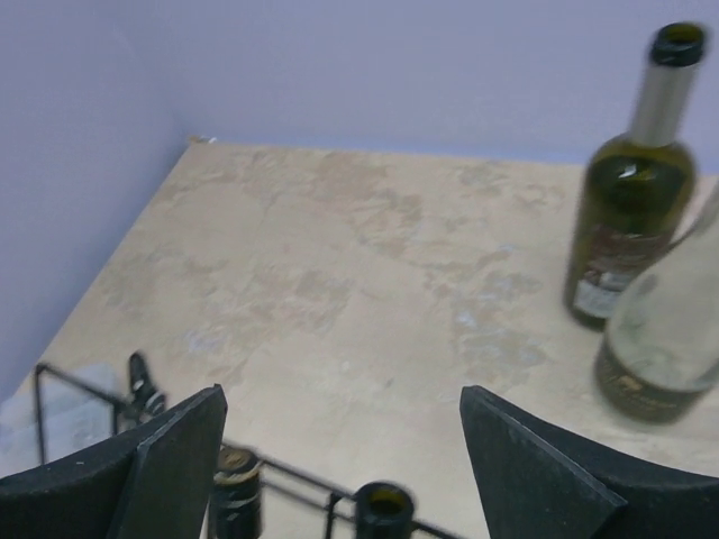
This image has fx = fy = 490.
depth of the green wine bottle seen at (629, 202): 344 millimetres
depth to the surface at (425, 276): 571 millimetres
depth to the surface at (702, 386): 332 millimetres
